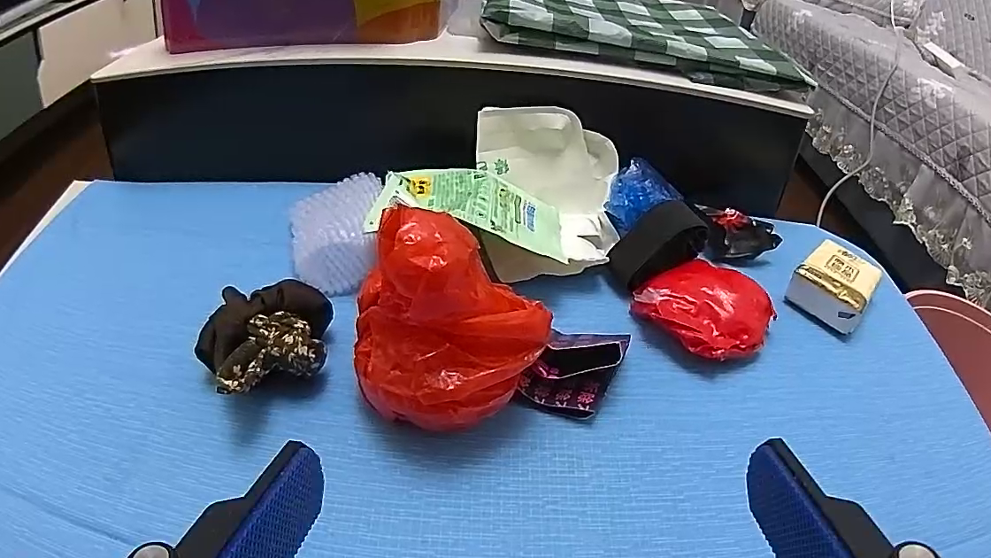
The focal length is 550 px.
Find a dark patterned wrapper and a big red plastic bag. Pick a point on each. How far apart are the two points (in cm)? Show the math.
Dark patterned wrapper: at (574, 375), depth: about 26.3 cm
Big red plastic bag: at (441, 324), depth: about 19.2 cm
Gap in the image plane: about 5.9 cm
Depth gap = 26.3 - 19.2 = 7.1 cm
Straight-line distance = sqrt(gap in the image plane^2 + depth gap^2) = sqrt(5.9^2 + 7.1^2) = 9.2 cm
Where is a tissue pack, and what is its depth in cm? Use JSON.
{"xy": [833, 282], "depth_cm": 32.0}
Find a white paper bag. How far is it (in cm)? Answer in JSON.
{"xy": [548, 156], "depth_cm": 37.2}
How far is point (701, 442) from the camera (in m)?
0.25
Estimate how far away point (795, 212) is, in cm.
111.7
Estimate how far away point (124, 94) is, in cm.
32.9
